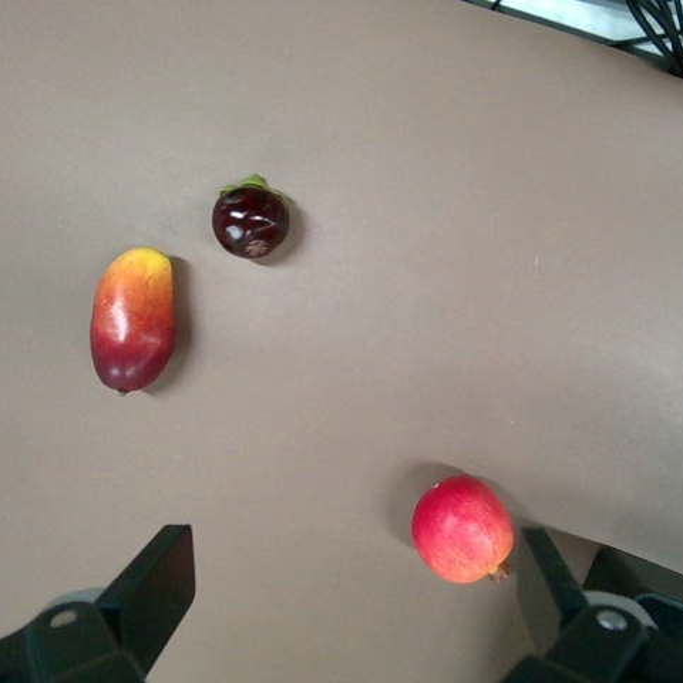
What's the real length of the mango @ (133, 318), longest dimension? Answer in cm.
11.7 cm.

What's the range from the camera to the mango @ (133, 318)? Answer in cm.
44.1 cm.

